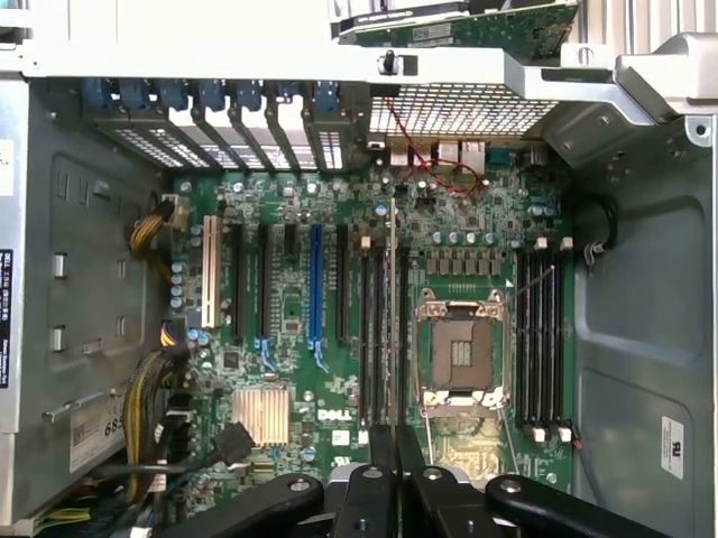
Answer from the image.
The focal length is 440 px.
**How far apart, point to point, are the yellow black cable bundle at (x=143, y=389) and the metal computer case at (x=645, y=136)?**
321 mm

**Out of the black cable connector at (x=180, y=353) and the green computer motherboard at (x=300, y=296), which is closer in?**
the black cable connector

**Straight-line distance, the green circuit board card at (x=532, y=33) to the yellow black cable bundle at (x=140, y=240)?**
300 mm

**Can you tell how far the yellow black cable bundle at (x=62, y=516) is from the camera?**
277 mm

